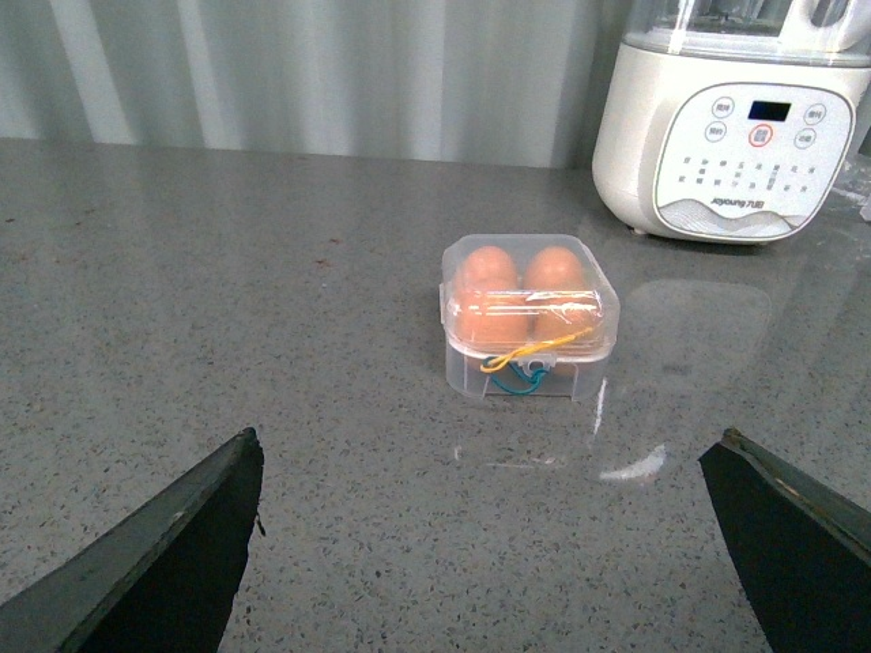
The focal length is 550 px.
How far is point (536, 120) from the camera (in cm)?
72.3
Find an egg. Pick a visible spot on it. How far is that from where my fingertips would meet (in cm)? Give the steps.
Where the fingertips would meet: pixel (482, 449), depth ≈ 10.2 cm
Egg: pixel (554, 268), depth ≈ 34.3 cm
Forward = object depth - fingertip depth = 34.3 - 10.2 = 24.1 cm
Right of the fingertips ≈ 6.7 cm
Down from the fingertips ≈ -6.3 cm
Distance = √(forward² + right² + down²) = √(24.1² + 6.7² + (-6.3)²) = 25.8 cm
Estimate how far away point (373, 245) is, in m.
0.501
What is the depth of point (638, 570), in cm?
23.1
